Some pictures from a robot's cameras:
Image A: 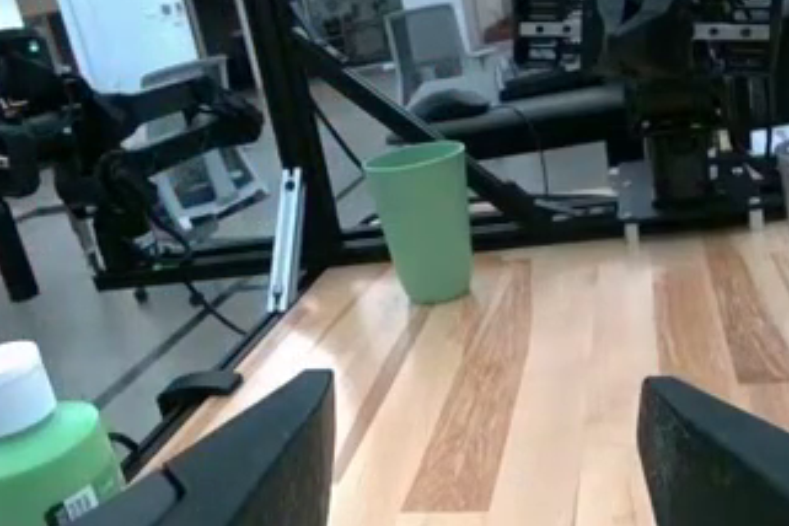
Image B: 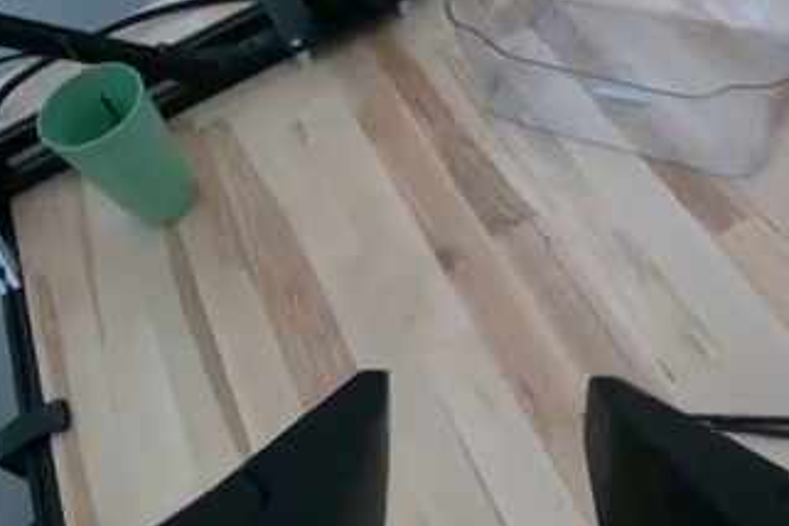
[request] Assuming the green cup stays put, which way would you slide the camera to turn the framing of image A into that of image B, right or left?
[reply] Right
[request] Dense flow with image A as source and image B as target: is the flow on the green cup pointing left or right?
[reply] Left
